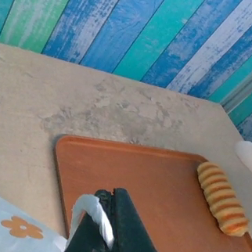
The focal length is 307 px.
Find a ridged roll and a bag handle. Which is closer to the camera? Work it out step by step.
Ridged roll: at (223, 198), depth ≈ 56.2 cm
Bag handle: at (89, 213), depth ≈ 7.6 cm
Depths: 7.6 < 56.2
Answer: bag handle
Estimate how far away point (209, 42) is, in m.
0.786
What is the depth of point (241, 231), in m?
0.537
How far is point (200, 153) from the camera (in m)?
0.701
